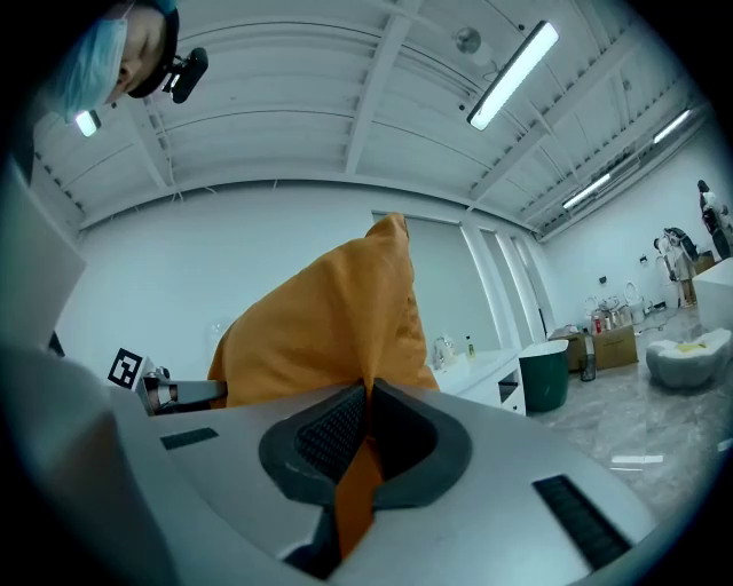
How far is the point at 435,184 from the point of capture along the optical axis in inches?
80.69

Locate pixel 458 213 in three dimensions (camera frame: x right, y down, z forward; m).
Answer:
(1.397, -1.244, 2.359)

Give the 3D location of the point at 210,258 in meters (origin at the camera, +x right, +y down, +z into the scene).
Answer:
(-1.255, -0.282, 1.072)

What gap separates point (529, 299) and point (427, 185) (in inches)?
100.14

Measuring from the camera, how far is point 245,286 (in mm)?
1107

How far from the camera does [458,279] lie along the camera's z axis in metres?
2.021

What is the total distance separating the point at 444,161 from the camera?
172.1cm

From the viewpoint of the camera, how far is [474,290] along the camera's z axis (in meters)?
2.077

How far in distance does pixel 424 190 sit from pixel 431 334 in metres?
1.718

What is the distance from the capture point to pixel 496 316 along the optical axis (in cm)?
203.8

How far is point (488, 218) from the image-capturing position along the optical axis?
265.2 cm

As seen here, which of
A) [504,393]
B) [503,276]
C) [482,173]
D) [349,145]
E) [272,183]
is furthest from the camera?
[503,276]

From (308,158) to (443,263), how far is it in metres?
1.927

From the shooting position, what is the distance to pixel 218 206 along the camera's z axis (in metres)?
1.219

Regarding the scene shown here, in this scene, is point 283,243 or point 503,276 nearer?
point 283,243

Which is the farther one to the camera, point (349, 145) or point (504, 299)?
point (504, 299)

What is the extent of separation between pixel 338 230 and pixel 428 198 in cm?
152.8

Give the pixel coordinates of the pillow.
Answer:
(332, 327)
